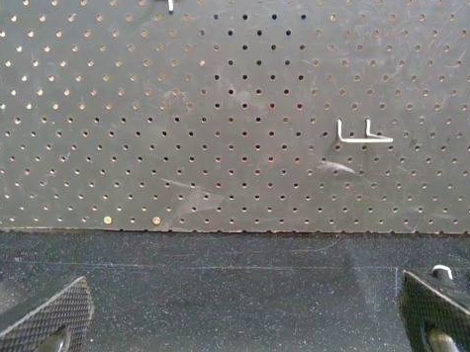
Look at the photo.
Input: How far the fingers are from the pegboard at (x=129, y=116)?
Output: 25.2 centimeters
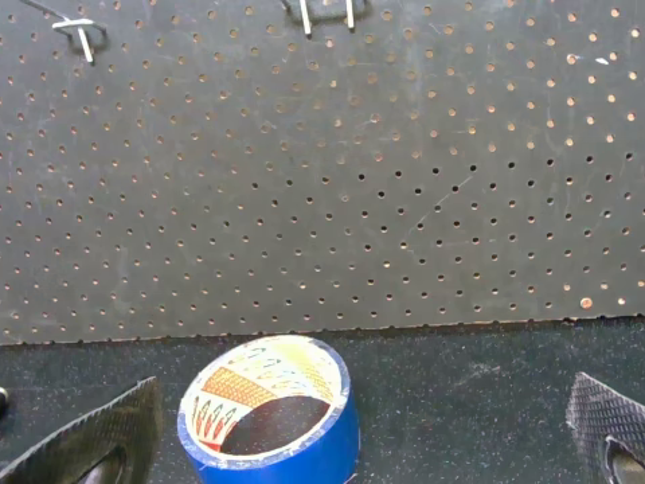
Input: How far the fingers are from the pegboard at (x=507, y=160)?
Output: 23.7 centimeters
